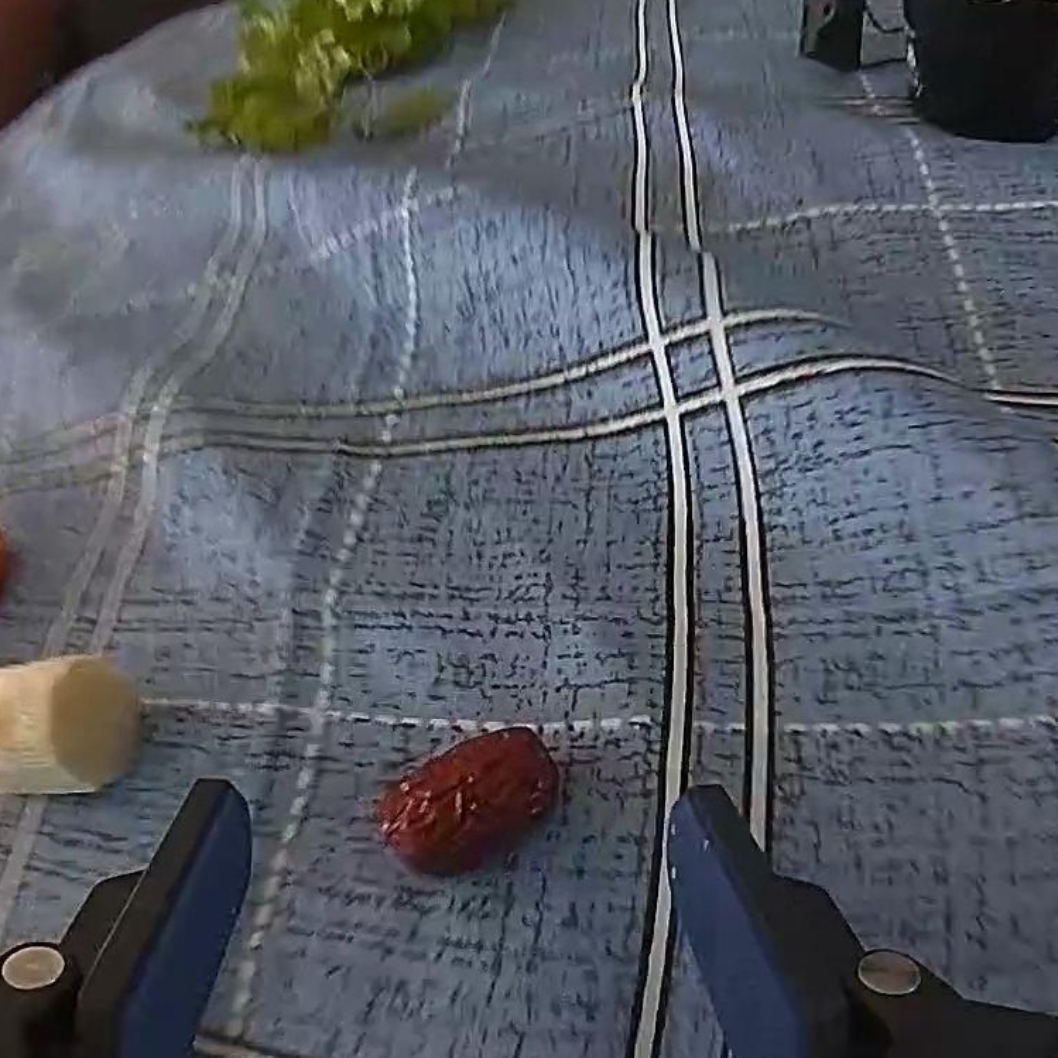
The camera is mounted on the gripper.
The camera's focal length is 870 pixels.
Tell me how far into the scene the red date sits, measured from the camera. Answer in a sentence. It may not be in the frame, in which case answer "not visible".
The depth is 13.4 cm.
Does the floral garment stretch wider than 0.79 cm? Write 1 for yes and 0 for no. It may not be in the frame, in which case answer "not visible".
not visible
